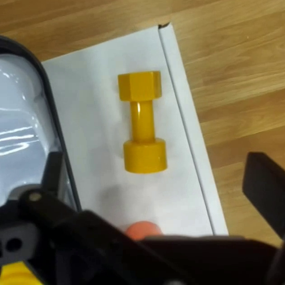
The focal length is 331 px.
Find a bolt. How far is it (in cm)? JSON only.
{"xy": [143, 122], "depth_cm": 21.9}
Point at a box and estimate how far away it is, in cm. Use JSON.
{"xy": [94, 95], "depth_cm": 22.9}
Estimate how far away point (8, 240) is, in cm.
11.2
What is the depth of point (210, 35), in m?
0.336
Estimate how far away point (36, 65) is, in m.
0.187
